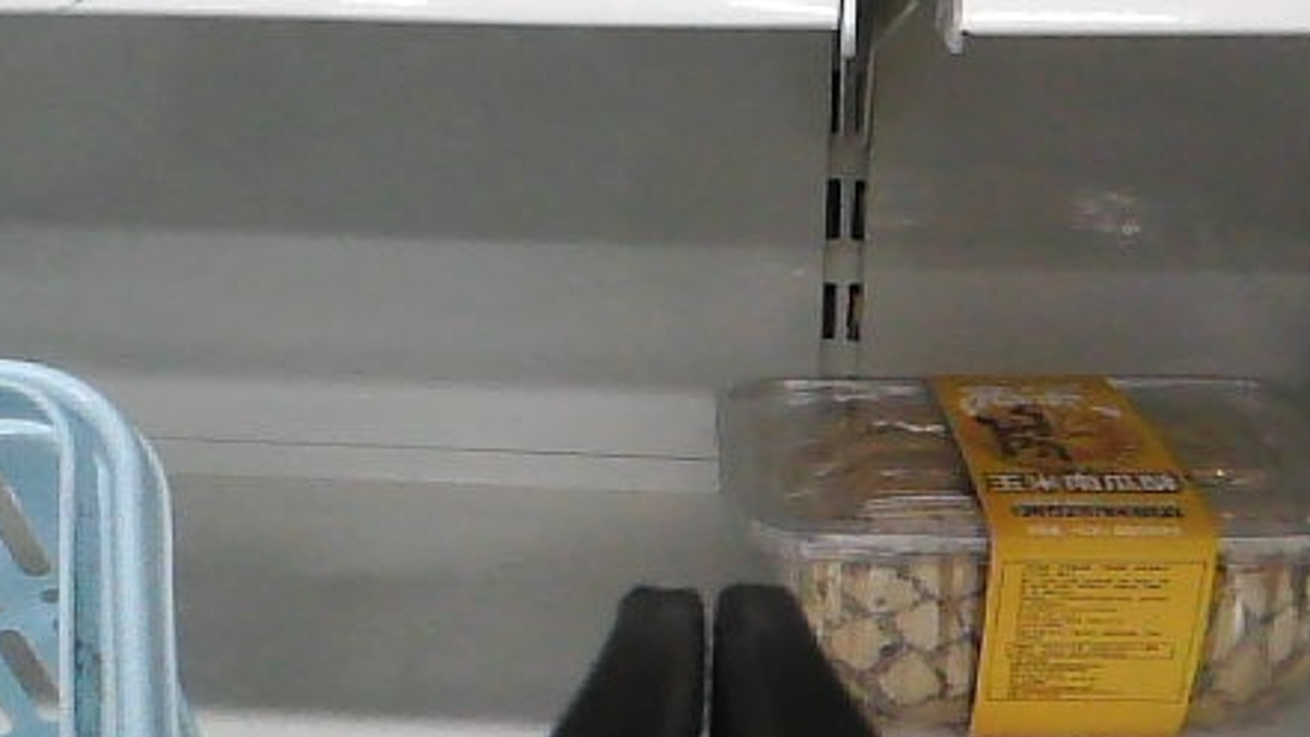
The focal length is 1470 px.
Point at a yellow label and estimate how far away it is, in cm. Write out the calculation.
Position in the image: (1106, 539)
Edges: (990, 558), (1216, 558)
Span in the image = 1216 - 990 = 226 px
Real span: about 7.2 cm
Depth = focal length * real span / span in the image = 1470 * 7.2 / 226 = 46.8 cm
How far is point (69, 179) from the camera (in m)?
0.693
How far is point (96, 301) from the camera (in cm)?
71.2
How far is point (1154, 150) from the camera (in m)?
0.638
